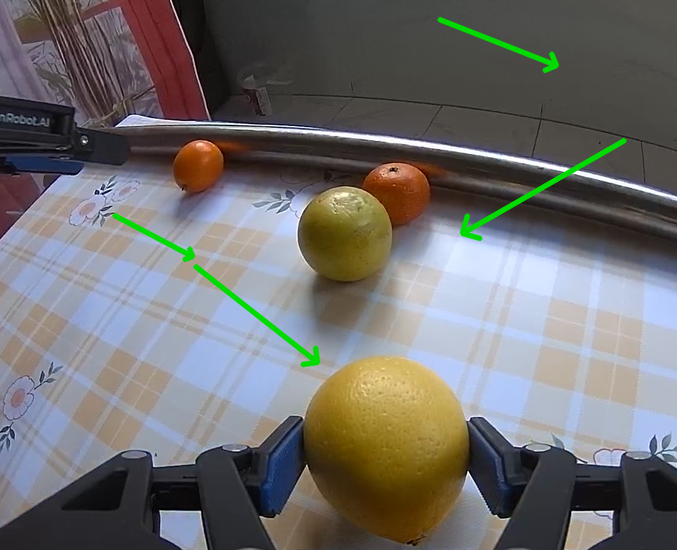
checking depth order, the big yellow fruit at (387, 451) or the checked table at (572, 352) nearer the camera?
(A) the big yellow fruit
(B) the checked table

A

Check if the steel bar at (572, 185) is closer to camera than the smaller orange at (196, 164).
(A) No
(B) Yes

B

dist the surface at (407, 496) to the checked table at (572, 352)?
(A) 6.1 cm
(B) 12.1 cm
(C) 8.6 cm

B

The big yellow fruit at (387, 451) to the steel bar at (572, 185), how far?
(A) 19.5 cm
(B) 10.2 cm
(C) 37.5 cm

A

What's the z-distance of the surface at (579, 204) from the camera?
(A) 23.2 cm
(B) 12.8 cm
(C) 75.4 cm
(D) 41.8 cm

A

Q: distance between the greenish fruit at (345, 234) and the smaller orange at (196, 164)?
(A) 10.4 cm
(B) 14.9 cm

B

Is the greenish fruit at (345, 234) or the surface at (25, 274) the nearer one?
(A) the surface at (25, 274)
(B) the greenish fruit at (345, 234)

B

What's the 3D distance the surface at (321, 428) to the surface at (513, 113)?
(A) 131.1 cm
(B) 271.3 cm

A

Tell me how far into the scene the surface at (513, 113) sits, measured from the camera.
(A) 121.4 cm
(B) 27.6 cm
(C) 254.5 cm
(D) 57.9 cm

A

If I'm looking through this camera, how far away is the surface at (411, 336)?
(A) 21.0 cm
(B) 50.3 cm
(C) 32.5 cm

A

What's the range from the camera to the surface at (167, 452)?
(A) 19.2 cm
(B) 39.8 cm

A

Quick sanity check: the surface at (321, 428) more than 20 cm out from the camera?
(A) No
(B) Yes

A

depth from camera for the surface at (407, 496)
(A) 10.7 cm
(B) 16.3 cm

A

